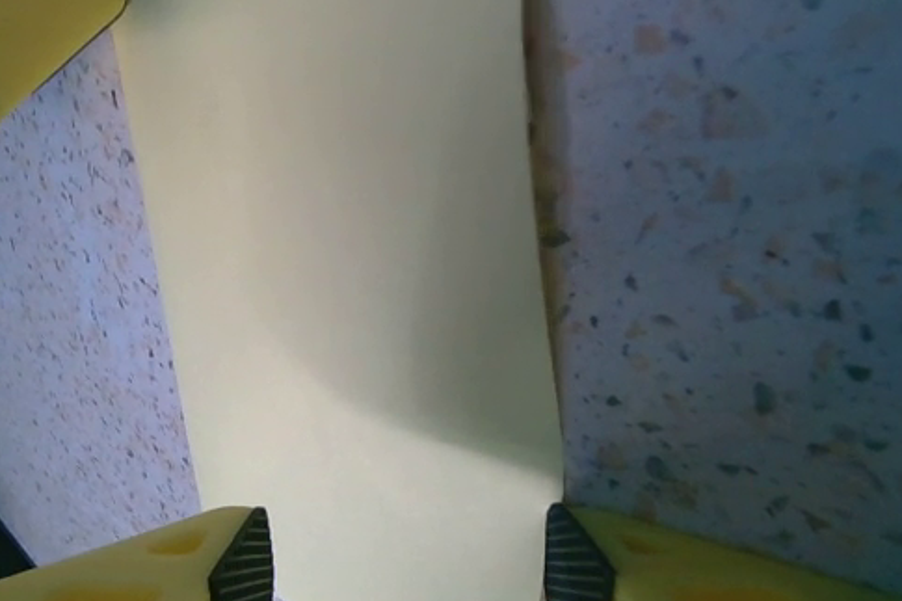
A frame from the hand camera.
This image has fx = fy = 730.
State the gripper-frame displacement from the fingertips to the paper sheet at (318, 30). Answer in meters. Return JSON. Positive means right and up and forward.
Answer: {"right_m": -0.012, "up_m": 0.058, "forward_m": 0.034}
